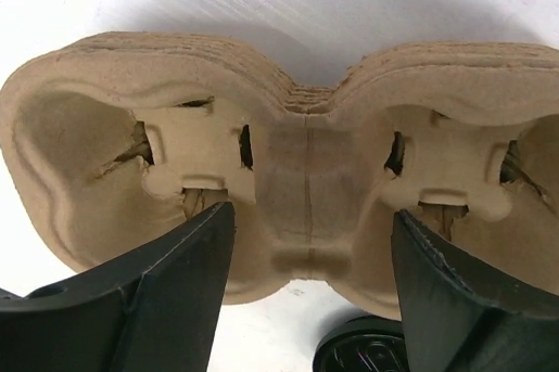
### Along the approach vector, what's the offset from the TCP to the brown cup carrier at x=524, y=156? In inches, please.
about 1.1 inches

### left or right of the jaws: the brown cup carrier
right

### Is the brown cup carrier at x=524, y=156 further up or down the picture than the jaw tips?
up

